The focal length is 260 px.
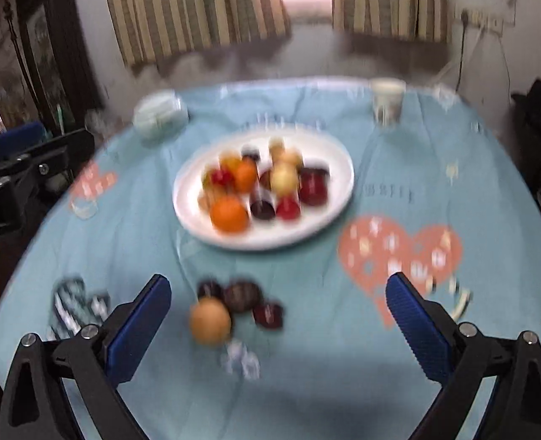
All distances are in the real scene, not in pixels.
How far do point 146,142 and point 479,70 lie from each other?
4.222ft

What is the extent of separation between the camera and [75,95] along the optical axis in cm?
112.0

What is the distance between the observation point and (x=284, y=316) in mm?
250

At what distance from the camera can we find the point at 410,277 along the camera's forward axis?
0.808 feet

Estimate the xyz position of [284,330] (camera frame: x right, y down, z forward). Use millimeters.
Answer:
(13, 110, 240)

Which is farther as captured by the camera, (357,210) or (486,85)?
(486,85)

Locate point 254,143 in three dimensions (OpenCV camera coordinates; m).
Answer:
(-0.028, -0.132, 0.434)

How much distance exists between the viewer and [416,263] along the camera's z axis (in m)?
0.26

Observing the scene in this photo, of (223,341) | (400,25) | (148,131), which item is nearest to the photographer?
(223,341)

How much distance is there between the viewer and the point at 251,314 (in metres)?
0.26

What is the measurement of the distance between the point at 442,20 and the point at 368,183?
82.2 cm

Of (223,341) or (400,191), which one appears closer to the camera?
(223,341)

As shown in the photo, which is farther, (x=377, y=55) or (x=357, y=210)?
(x=377, y=55)

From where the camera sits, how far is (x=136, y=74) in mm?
1160

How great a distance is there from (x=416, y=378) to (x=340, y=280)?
0.13 m

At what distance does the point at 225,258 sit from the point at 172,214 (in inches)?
4.88

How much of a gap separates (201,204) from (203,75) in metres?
1.08

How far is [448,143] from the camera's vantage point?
0.37m

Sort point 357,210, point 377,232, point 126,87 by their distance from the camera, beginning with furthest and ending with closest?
1. point 126,87
2. point 357,210
3. point 377,232

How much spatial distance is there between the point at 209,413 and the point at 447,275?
283 millimetres

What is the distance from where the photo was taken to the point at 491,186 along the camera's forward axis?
28.2cm

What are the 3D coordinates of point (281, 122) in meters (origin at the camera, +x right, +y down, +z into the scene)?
(0.021, -0.195, 0.497)

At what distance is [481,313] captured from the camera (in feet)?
0.64
